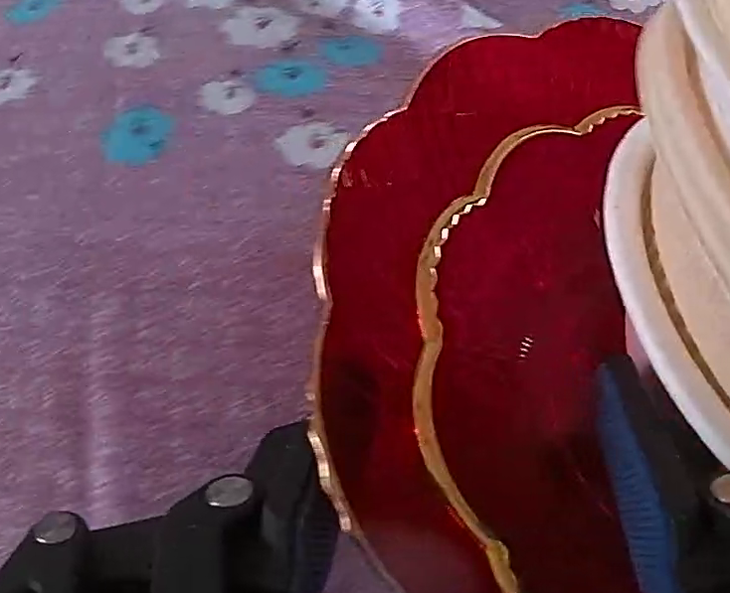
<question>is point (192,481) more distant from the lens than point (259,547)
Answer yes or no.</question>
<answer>Yes</answer>
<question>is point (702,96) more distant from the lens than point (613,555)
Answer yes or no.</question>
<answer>No</answer>
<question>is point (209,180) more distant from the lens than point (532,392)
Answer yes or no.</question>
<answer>Yes</answer>
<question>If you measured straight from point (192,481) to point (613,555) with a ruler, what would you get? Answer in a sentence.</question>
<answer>That's roughly 3.5 inches.</answer>
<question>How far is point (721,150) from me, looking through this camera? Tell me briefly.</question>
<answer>2.9 inches from the camera.</answer>
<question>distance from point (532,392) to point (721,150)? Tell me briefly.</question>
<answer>2.7 inches or so.</answer>
